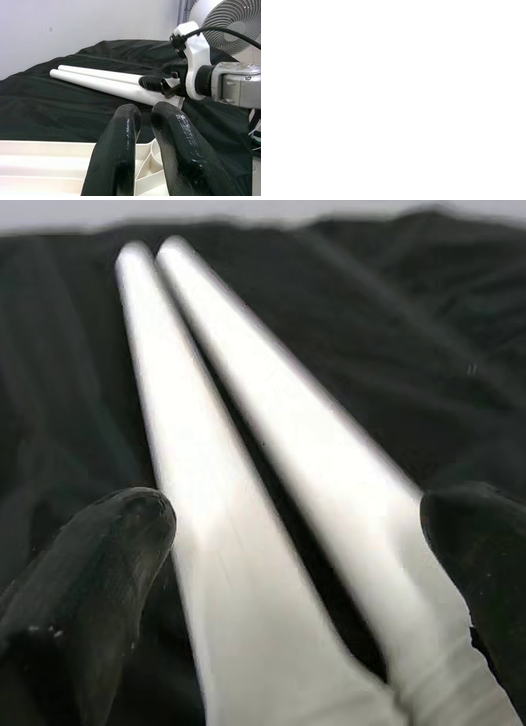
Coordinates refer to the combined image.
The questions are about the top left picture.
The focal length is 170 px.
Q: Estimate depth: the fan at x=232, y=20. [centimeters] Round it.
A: 53 cm, roughly.
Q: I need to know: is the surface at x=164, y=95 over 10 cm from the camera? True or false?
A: True.
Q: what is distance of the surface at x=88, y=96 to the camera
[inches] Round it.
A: Its depth is about 15 in.
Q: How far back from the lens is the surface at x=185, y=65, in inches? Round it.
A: Somewhere near 10 in.
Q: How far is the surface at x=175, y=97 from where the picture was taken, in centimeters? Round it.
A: The surface at x=175, y=97 sits about 30 cm away.
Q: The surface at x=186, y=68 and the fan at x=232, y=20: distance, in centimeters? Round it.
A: Somewhere around 41 cm.
